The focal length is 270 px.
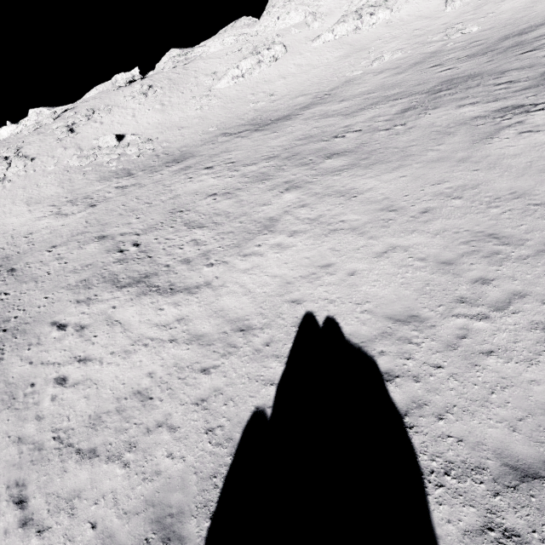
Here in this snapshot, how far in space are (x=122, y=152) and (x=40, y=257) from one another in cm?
1986

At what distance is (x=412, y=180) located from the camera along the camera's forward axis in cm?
1311

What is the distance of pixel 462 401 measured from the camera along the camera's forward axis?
20.9 feet

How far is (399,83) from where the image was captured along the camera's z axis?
25.6 m

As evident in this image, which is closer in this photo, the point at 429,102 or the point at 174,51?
the point at 429,102

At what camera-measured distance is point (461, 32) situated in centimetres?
3020

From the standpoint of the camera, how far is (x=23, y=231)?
25109mm

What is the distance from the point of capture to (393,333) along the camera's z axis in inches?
324

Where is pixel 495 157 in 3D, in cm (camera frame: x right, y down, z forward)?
(967, -497, 1183)

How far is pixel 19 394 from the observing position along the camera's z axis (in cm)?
1092

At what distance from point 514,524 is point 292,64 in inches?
1960

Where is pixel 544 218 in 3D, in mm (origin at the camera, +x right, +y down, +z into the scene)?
(8830, -1755, 8844)

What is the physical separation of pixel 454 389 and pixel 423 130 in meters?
15.1

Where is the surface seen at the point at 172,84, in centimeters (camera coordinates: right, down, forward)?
(-1606, -3015, 4375)

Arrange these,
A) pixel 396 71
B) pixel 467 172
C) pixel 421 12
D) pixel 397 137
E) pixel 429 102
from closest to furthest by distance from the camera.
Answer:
pixel 467 172, pixel 397 137, pixel 429 102, pixel 396 71, pixel 421 12

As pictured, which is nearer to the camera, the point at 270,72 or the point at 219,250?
the point at 219,250

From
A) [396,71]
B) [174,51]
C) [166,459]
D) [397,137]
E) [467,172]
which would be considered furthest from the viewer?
[174,51]

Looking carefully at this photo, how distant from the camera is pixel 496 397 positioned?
243 inches

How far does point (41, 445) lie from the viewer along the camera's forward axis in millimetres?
9156

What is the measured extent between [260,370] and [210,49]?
62.7 m

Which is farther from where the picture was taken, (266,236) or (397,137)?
(397,137)

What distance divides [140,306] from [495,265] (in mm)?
14083

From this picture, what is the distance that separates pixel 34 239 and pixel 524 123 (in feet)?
109
